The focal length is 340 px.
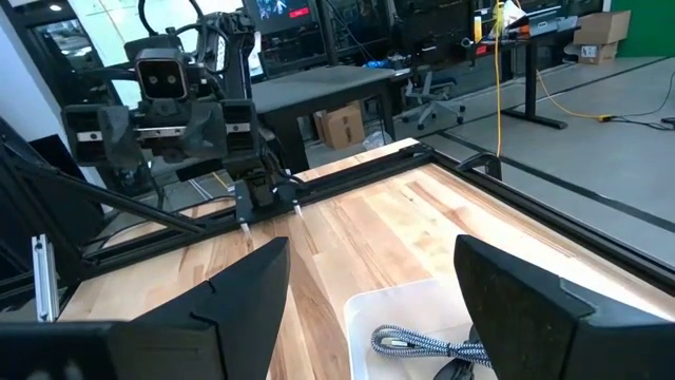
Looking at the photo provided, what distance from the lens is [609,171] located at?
2.101 meters

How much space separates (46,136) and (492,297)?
12.154 ft

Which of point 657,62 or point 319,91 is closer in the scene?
point 319,91

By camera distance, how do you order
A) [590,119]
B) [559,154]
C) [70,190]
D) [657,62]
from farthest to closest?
[657,62]
[590,119]
[559,154]
[70,190]

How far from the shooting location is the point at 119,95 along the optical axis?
2.740 m

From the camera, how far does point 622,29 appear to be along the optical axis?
12.824 feet

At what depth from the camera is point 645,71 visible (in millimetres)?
3586

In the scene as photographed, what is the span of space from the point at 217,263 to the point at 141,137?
28.9cm

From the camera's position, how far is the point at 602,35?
155.39 inches

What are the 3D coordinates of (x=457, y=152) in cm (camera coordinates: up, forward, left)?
(30.5, 281.3, -92.7)

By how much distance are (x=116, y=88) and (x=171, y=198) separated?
981 mm

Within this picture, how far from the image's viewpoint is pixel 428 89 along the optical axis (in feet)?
11.309

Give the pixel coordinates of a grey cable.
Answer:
(411, 340)

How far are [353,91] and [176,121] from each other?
763 mm

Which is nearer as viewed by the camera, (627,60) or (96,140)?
(96,140)

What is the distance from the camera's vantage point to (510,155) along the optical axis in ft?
8.392

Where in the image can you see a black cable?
(464, 363)

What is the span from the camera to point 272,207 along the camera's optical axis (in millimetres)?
675

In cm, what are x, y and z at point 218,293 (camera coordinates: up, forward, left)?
(-2.1, 6.7, 2.5)
